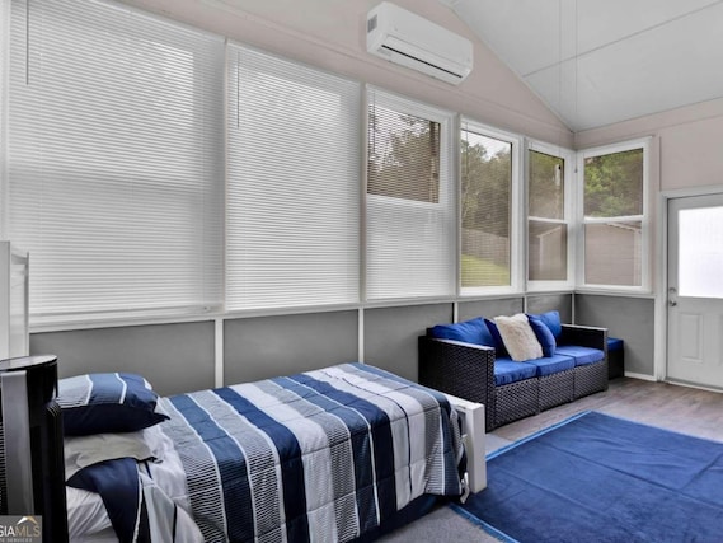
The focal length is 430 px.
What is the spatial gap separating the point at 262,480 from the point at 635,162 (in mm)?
5259

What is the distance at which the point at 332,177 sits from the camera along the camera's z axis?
3277 millimetres

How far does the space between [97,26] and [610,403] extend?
4872mm

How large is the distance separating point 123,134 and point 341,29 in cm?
185

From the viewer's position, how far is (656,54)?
4.06 meters

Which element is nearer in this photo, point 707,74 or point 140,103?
point 140,103

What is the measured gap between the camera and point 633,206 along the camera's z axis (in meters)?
4.93

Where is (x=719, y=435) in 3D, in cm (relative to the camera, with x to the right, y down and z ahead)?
(275, 126, 323)

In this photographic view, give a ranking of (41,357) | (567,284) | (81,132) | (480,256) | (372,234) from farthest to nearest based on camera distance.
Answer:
(567,284) → (480,256) → (372,234) → (81,132) → (41,357)

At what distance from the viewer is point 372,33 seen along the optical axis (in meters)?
3.33

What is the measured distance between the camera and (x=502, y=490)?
244 cm

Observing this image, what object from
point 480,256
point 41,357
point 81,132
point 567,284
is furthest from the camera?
point 567,284

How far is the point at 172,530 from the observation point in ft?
4.66

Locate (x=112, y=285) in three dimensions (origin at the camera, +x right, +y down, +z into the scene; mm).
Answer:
(-1397, 78, 2412)

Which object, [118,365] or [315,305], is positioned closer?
[118,365]

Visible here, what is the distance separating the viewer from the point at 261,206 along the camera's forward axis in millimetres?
2934

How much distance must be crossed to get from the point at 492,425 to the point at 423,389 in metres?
1.19

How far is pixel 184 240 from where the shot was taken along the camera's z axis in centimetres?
264

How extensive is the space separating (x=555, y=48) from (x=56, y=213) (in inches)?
177

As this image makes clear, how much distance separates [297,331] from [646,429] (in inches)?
112

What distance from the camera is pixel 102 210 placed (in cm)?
239

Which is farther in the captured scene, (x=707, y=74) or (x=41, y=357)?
(x=707, y=74)

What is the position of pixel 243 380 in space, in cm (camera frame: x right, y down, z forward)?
(-79, 73, 286)
